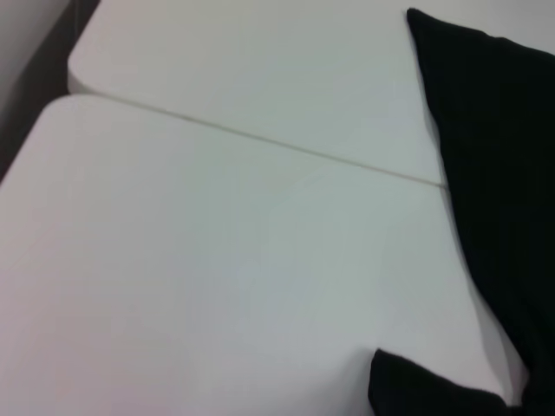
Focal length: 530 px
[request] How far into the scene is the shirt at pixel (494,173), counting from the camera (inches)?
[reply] 15.6 in.
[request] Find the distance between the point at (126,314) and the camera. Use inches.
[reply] 9.5 in.
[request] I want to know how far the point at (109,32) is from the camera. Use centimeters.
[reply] 37.7 cm.
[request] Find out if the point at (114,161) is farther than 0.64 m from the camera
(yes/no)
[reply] No.
